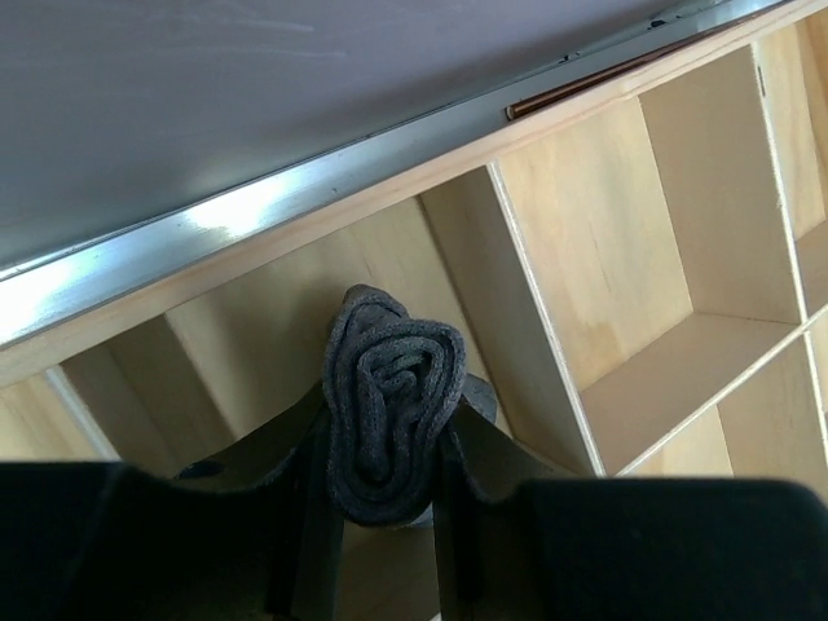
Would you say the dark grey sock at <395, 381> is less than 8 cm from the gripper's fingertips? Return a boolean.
true
